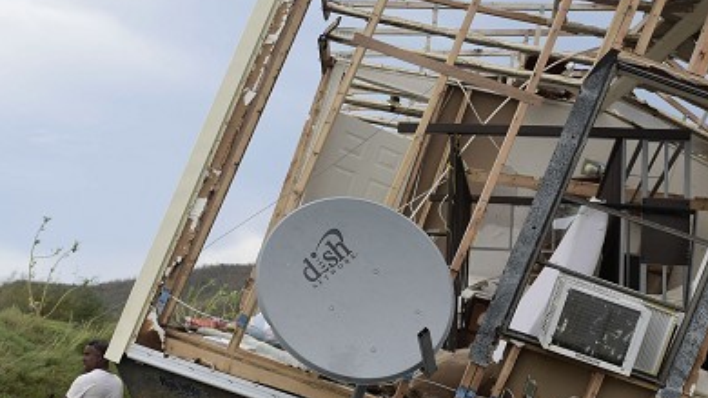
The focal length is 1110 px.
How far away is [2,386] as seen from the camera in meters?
14.0

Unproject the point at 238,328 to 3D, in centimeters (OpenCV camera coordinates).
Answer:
(-69, 77, 665)

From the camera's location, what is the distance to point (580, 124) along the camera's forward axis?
20.7 feet

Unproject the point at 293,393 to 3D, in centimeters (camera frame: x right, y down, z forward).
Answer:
(-35, 114, 645)

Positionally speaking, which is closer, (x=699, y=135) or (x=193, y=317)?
(x=193, y=317)

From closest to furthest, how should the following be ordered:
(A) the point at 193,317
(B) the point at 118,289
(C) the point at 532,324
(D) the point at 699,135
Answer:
(C) the point at 532,324 → (A) the point at 193,317 → (D) the point at 699,135 → (B) the point at 118,289

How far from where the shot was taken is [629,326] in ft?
20.3

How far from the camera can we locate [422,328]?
5.51m

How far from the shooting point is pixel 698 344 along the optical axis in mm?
6173

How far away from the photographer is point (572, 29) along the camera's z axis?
8804 millimetres

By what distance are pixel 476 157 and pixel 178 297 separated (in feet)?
15.0

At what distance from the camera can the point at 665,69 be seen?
6307mm

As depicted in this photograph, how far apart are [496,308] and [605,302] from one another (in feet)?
2.04

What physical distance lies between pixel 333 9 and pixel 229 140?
223 cm

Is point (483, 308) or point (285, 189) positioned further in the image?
point (483, 308)

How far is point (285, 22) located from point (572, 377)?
9.40 feet

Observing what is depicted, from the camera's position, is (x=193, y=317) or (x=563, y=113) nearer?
(x=193, y=317)

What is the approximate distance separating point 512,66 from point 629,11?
13.6ft

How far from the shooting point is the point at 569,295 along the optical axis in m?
6.25

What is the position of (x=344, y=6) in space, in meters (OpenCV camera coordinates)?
(-0.07, -1.53, 8.94)

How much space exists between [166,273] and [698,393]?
3372 mm

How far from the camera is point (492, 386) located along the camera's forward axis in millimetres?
6423

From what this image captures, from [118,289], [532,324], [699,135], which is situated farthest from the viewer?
[118,289]
